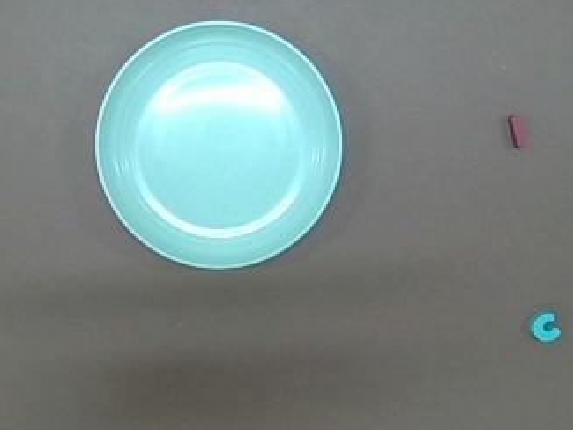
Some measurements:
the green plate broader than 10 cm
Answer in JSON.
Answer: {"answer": true}
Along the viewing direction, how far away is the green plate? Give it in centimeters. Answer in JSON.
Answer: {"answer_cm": 56.5}
